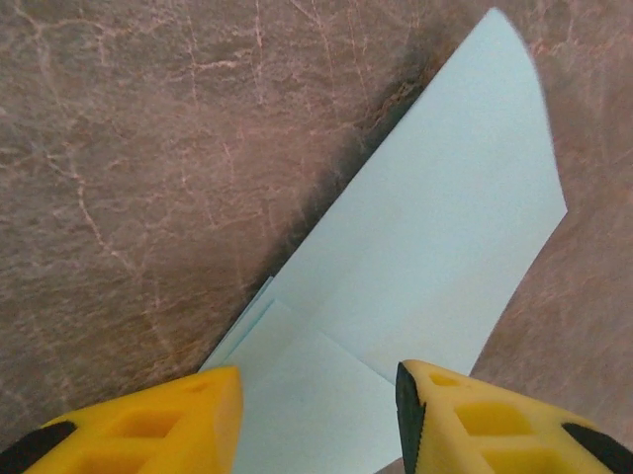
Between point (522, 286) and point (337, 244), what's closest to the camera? Point (337, 244)
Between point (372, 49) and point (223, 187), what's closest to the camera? Point (223, 187)
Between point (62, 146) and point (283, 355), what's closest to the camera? Point (62, 146)
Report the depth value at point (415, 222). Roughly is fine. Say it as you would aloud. Twelve centimetres
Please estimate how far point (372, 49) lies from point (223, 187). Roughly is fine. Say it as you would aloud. Six centimetres
